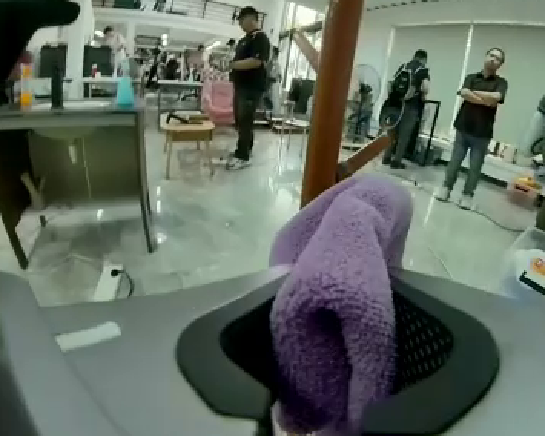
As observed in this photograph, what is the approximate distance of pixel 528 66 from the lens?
4.503 feet

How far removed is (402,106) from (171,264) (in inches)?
107.47

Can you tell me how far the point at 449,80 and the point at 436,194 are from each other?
2212 mm

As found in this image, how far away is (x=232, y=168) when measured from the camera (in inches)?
96.64

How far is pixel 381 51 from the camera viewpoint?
333.0 centimetres

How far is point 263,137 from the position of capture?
3601 mm

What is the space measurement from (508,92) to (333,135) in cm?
384.2

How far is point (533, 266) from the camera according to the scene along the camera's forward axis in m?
0.725

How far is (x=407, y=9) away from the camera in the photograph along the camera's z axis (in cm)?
250.1

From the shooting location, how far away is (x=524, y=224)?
1407 millimetres

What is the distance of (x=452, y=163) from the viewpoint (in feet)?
5.982

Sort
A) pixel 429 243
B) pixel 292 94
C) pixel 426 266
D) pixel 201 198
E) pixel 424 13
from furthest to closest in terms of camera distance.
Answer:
pixel 292 94 → pixel 424 13 → pixel 201 198 → pixel 429 243 → pixel 426 266

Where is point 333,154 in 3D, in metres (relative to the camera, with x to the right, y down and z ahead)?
(0.055, -0.057, 0.201)

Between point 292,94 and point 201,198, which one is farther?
point 292,94

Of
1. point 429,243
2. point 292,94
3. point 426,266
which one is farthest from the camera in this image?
point 292,94

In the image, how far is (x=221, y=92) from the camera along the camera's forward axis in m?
3.416

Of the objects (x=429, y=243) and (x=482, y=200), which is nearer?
(x=429, y=243)

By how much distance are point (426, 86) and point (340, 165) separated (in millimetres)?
2923

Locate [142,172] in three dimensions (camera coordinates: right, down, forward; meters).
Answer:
(-0.651, -0.190, 1.131)

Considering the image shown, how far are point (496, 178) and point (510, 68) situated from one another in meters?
1.688

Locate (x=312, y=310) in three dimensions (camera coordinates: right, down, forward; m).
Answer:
(0.011, 0.027, 0.068)

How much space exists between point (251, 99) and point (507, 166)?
3476 millimetres
